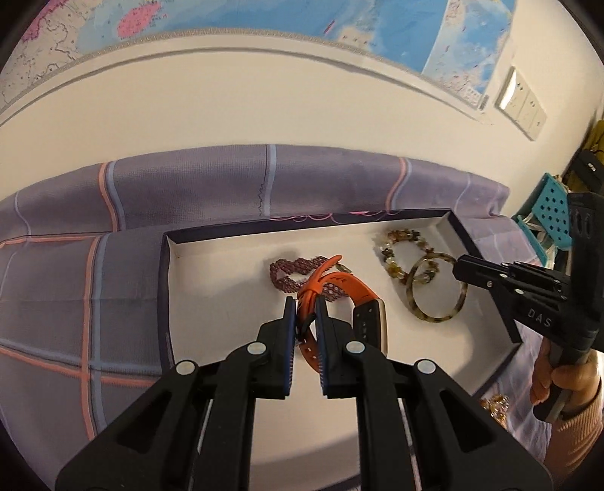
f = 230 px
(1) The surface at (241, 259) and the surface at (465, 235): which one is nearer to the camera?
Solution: the surface at (241, 259)
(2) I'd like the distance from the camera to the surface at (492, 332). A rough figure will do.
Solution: ~7 inches
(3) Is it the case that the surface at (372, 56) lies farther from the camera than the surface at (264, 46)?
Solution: yes
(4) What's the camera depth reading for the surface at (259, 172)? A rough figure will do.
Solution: ~8 inches
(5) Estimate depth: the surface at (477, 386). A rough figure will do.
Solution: ~6 inches
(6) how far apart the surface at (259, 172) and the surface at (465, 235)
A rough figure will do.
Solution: ~9 inches
